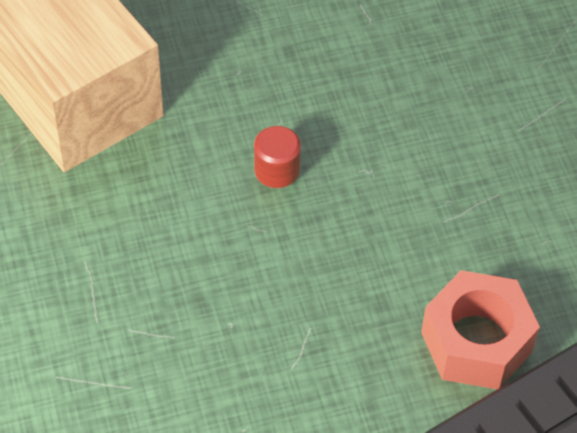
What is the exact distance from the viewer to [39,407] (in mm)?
661

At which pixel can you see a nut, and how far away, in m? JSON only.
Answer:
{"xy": [488, 304], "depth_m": 0.677}

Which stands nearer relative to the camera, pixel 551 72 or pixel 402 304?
pixel 402 304

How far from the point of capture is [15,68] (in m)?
0.700

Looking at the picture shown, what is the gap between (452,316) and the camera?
67.5 centimetres

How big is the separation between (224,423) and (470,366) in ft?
0.319

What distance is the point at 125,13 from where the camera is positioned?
0.706m

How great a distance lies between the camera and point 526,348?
0.665m

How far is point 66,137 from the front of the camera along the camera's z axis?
70.3cm

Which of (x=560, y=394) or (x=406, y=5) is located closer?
(x=560, y=394)

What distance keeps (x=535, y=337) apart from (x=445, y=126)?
0.378 feet

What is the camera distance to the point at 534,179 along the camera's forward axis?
72.3 centimetres

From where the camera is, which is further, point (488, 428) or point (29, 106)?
point (29, 106)

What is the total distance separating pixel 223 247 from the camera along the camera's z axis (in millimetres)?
702

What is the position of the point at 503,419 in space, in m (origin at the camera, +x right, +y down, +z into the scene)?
(0.081, 0.076, 0.642)

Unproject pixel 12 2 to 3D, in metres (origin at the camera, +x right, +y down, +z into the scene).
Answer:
(-0.114, -0.089, 0.708)

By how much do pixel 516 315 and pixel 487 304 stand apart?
17 millimetres

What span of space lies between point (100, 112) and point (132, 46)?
0.031 metres
